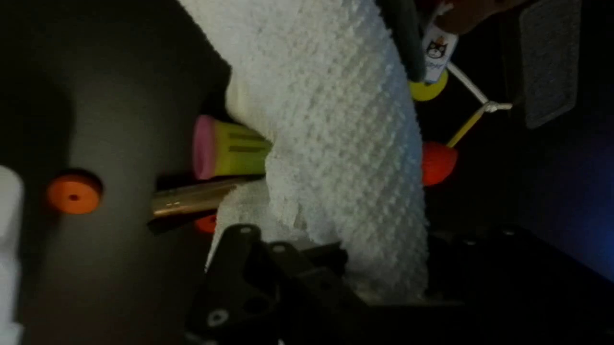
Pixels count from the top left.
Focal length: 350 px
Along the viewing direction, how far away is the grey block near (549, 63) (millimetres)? About 310 mm
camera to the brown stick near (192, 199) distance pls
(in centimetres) About 31.3 cm
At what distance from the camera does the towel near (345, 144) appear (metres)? About 0.127 m
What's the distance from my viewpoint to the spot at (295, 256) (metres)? About 0.112 m
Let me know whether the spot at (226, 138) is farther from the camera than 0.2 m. Yes
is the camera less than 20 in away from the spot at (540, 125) Yes
